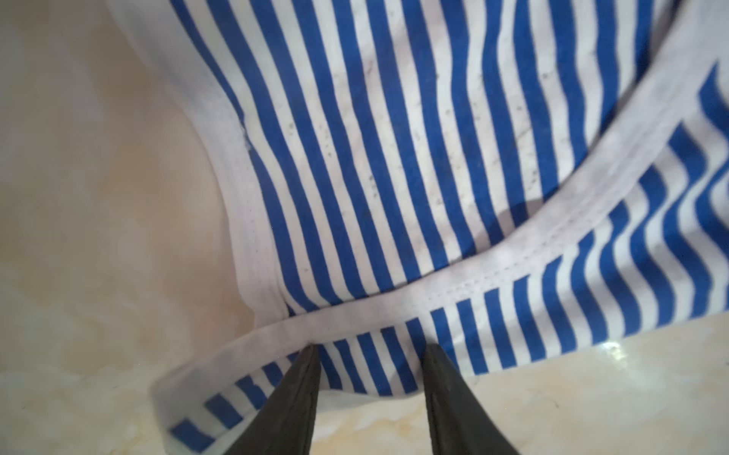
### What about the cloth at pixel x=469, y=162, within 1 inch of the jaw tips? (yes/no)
No.

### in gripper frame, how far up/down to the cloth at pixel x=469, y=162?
Up: 2.7 inches.

